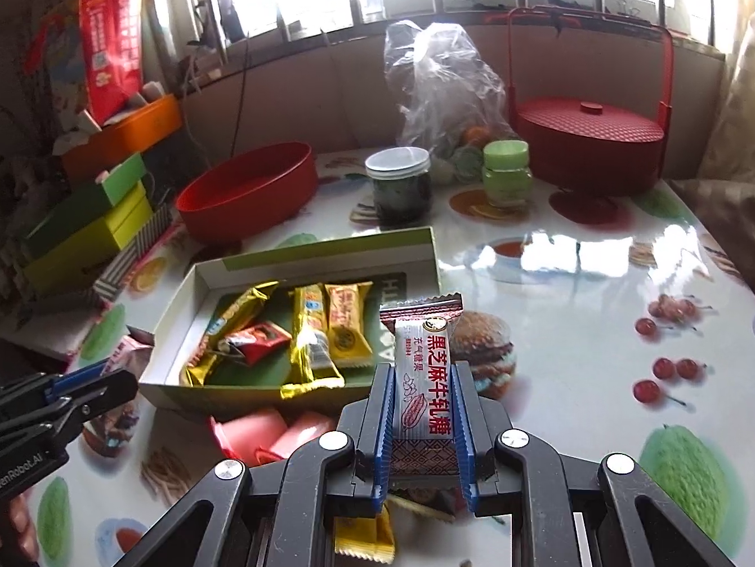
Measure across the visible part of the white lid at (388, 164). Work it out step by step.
Actual span ≈ 6.7 cm
Endpoints: (366, 168), (429, 157)
Span in the image = √((429 − 366)² + (168 − 157)²) = 64 px
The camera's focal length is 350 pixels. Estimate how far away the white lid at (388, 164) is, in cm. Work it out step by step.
Distance from the camera = focal length × actual span / span in the image = 350 × 6.7 / 64 = 36.6 cm
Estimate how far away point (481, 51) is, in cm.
47.4
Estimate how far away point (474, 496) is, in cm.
6.6
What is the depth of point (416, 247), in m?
0.30
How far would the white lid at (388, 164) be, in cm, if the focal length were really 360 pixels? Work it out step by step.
Distance from the camera = focal length × actual span / span in the image = 360 × 6.7 / 64 = 37.7 cm
